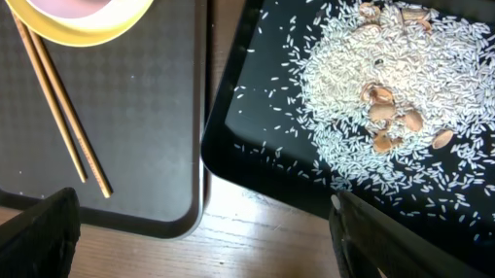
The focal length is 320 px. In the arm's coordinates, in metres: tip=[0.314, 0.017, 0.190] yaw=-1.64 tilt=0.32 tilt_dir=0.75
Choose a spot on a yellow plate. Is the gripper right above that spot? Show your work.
Yellow plate: at (64, 35)
Spot straight below the gripper: (254, 95)
Gap right in the picture ≈ -0.183 m
Gap up in the picture ≈ 0.051 m
Picture right, in the arm's axes = (cos(yaw), sin(yaw)) = (cos(-1.64), sin(-1.64)) = (-0.069, -0.998)
Picture up, in the arm's axes = (-sin(yaw), cos(yaw)) = (0.998, -0.069)
Move = gap right × picture right + gap up × picture up = -0.183 × (-0.069, -0.998) + 0.051 × (0.998, -0.069) = (0.064, 0.179) m
Target = tip + move = (0.314, 0.017) + (0.064, 0.179) = (0.378, 0.196) m
Length of the move = √(0.064² + 0.179²) = 0.190 m
Lined up (within 0.02 m)? 0.190 ≥ 0.02, so no
